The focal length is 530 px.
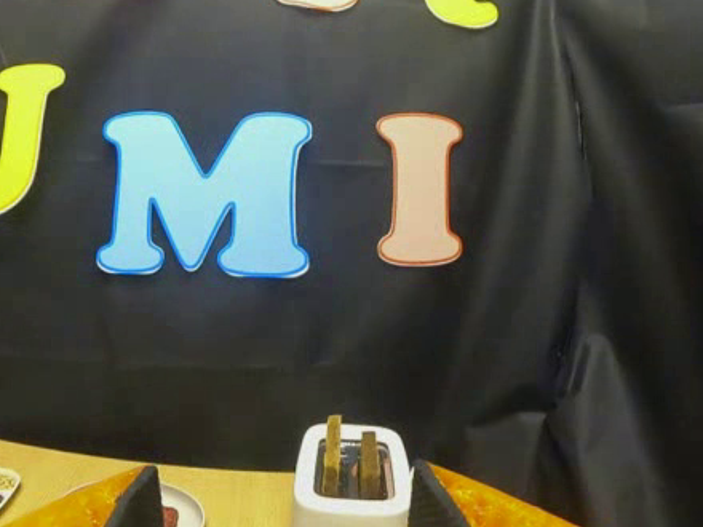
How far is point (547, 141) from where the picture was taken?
944mm

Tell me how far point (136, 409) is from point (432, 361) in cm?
53.4

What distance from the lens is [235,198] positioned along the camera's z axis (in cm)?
81.2

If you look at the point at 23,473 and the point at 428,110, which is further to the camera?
the point at 428,110

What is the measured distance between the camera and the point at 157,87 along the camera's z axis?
0.78 m

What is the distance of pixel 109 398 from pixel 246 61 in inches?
27.89

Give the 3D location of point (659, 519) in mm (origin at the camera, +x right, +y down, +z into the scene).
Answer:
(527, 473, 628)

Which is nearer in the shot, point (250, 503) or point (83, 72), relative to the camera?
point (250, 503)

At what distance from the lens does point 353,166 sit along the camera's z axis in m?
0.87

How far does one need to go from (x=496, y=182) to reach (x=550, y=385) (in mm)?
454

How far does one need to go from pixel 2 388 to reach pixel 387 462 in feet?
2.28

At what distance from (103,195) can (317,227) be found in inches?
14.35

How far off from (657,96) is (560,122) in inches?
8.88

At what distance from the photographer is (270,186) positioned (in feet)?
2.71

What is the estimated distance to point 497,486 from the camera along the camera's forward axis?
863 mm

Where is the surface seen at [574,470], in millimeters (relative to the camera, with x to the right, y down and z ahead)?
(408, 412, 781)

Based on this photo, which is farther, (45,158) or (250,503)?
(45,158)

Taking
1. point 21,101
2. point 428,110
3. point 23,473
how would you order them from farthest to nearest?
1. point 428,110
2. point 21,101
3. point 23,473

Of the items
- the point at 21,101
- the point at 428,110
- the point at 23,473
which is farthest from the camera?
the point at 428,110

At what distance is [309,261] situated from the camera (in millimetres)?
849

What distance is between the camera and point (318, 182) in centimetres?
85.1

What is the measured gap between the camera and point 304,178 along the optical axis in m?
0.84

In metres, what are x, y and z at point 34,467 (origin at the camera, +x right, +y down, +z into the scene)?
(-0.494, 0.377, 0.641)
